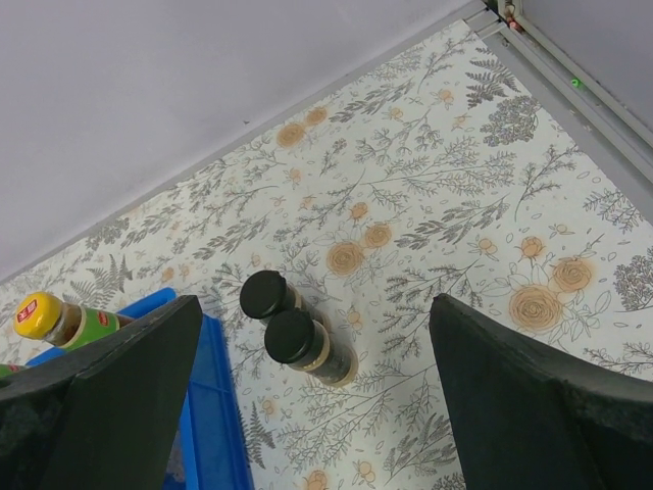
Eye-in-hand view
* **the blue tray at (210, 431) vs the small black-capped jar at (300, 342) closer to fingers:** The small black-capped jar.
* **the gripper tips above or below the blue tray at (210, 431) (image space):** Above.
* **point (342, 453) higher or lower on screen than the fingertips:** Lower.
